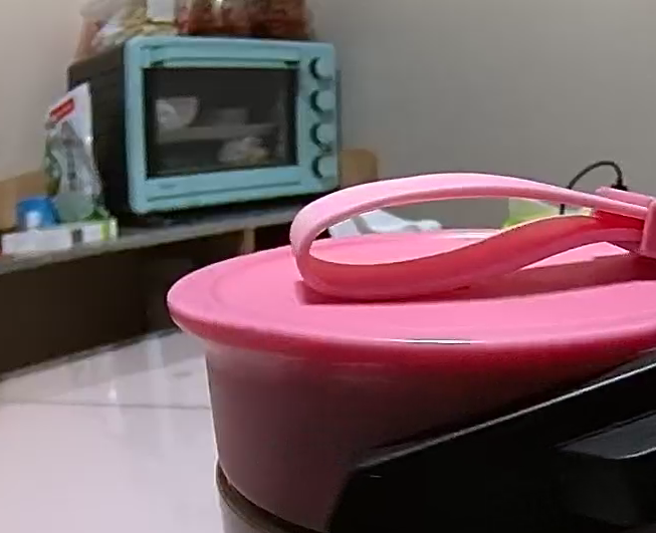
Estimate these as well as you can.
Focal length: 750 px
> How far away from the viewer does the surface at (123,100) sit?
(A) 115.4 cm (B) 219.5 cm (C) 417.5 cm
(A)
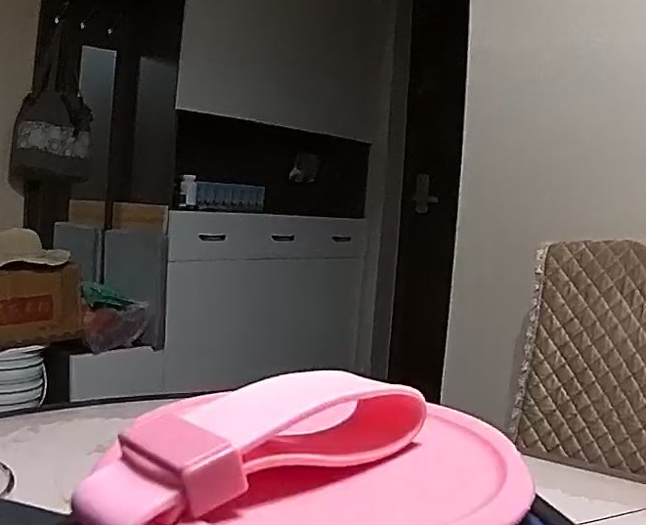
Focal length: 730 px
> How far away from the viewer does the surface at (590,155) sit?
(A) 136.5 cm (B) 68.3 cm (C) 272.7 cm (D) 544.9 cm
(A)
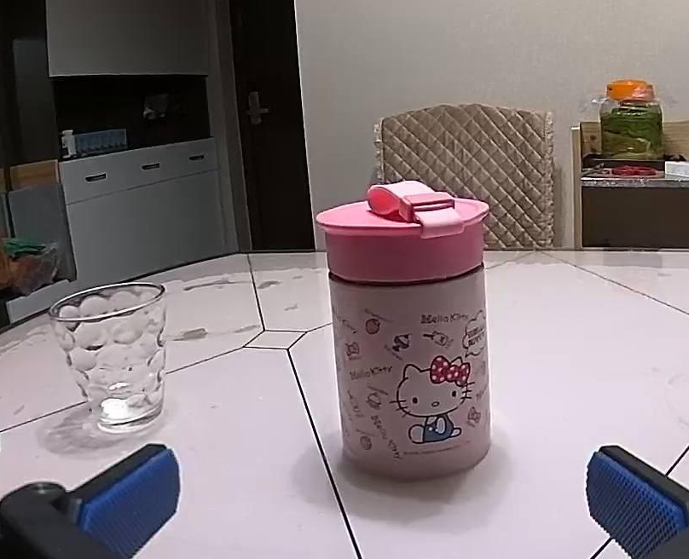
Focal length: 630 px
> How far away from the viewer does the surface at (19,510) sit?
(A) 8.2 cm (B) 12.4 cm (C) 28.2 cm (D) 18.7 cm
(A)
